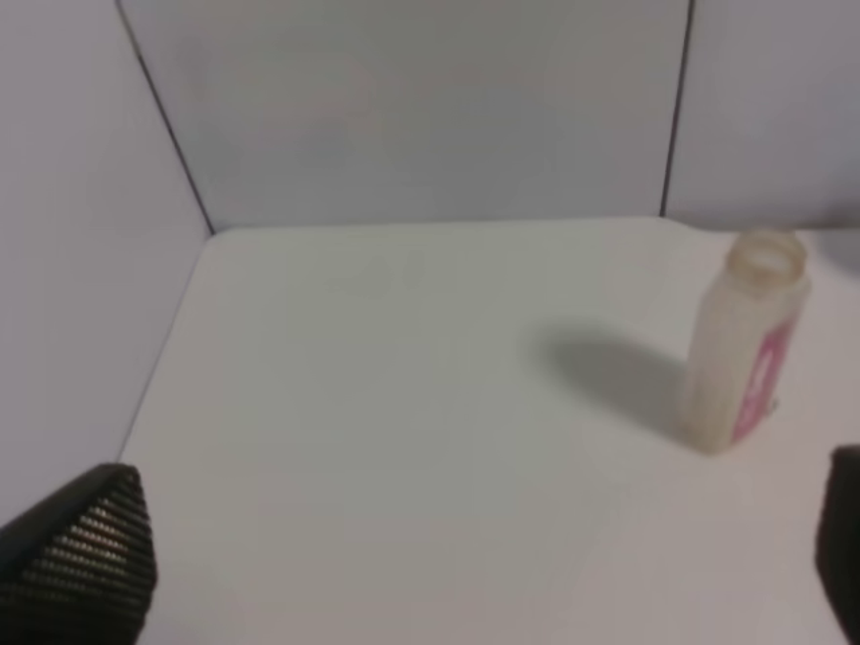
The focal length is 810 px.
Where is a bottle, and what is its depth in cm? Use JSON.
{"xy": [746, 350], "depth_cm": 44.3}
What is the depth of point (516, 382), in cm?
57.9
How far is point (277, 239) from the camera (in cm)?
73.8
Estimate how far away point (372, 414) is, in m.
0.570
